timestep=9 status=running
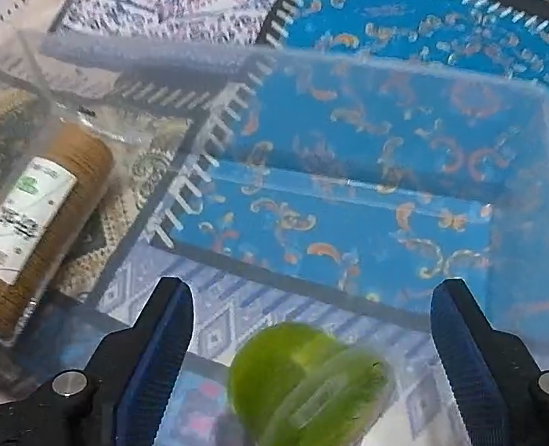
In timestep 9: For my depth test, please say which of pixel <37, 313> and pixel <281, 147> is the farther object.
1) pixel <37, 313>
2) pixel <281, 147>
2) pixel <281, 147>
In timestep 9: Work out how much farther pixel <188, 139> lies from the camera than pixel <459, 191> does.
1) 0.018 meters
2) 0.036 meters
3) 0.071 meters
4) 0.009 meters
2) 0.036 meters
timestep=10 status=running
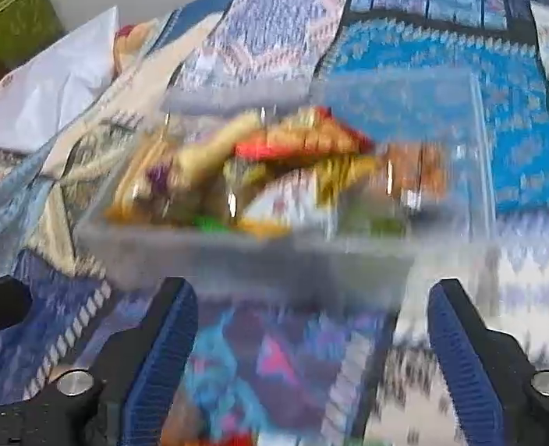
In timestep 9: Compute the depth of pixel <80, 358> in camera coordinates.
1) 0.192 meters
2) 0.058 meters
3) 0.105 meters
1) 0.192 meters
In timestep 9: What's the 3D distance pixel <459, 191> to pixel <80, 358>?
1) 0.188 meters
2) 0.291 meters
1) 0.188 meters
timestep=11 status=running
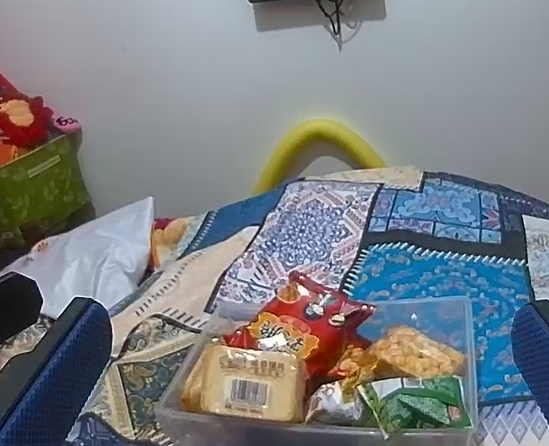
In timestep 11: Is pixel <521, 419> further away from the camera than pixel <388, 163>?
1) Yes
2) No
2) No
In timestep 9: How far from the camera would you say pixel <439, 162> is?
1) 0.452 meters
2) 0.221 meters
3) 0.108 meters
2) 0.221 meters
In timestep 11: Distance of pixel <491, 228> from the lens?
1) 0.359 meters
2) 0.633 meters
2) 0.633 meters
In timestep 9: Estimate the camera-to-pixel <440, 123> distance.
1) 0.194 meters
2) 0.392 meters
1) 0.194 meters
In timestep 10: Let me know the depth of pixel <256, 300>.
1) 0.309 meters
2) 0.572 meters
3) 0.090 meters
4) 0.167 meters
1) 0.309 meters
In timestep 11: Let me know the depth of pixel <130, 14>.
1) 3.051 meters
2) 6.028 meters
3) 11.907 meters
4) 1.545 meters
4) 1.545 meters
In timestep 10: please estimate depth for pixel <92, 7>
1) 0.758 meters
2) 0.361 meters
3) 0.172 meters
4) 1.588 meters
4) 1.588 meters
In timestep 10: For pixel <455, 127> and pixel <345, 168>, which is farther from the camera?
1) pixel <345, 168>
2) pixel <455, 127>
2) pixel <455, 127>
